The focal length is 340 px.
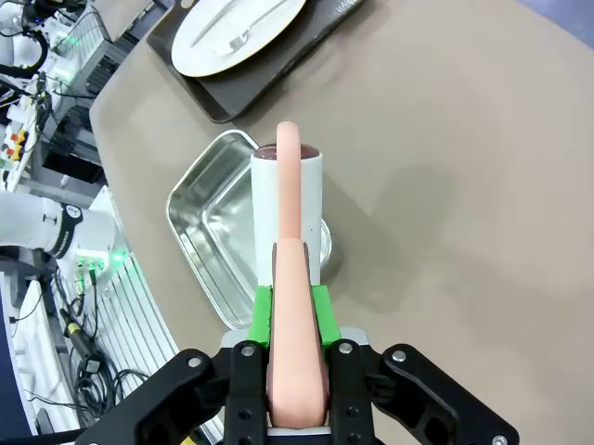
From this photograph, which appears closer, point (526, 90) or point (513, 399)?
point (513, 399)

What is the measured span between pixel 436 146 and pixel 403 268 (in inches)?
4.63

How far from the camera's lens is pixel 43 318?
0.784 metres

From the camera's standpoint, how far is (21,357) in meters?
0.827

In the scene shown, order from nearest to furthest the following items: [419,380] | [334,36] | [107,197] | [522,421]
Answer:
[419,380] → [522,421] → [334,36] → [107,197]

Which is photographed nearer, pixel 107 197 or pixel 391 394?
pixel 391 394

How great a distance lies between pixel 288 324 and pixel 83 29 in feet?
8.036

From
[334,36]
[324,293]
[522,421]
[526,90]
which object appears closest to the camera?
[324,293]

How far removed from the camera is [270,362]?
0.104 metres

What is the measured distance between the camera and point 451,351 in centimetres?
25.0

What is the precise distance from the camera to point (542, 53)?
0.252 metres

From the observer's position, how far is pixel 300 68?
384mm

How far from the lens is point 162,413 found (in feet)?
0.267

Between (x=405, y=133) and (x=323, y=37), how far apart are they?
17.3 centimetres

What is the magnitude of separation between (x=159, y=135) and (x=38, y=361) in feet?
2.820

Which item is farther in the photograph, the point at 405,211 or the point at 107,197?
the point at 107,197

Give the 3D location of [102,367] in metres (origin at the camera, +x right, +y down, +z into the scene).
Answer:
(-0.456, 0.324, 0.648)

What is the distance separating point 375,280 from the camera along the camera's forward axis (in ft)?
0.962

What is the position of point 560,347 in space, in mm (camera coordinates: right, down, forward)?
(217, 98, 206)

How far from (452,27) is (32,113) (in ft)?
7.305

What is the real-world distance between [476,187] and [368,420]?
0.817ft

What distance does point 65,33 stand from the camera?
180.5 centimetres

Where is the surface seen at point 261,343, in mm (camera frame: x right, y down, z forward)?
(-13, 40, 114)
